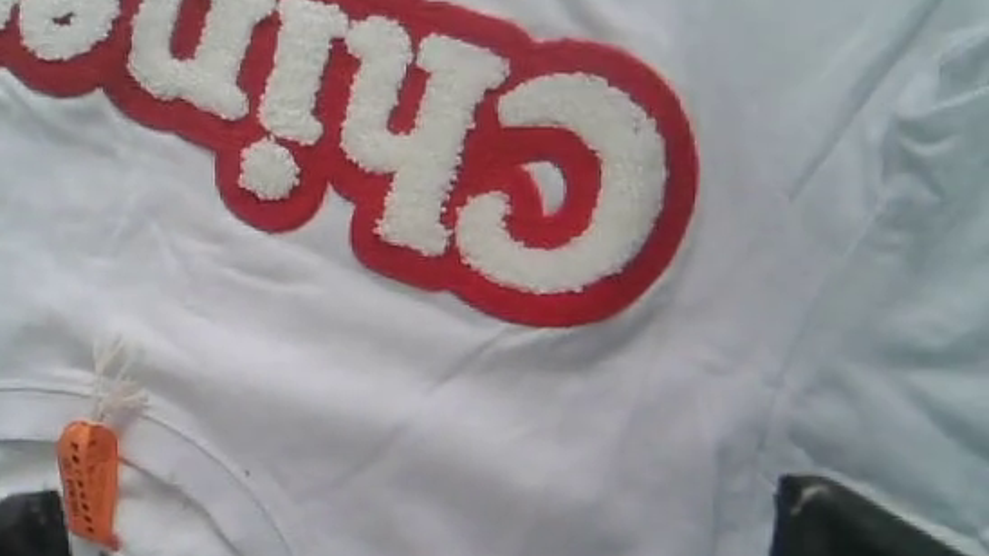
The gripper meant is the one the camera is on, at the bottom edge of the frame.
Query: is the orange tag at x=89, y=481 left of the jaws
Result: Yes.
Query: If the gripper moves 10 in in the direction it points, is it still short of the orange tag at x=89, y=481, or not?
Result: No.
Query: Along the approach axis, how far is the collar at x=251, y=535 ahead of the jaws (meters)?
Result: 0.160 m.
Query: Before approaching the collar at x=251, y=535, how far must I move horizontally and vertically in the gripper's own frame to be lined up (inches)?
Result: Left 2.2 in; down 4.2 in.
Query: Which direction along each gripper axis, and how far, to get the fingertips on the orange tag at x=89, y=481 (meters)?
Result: Left 0.109 m; down 0.087 m; forward 0.160 m.
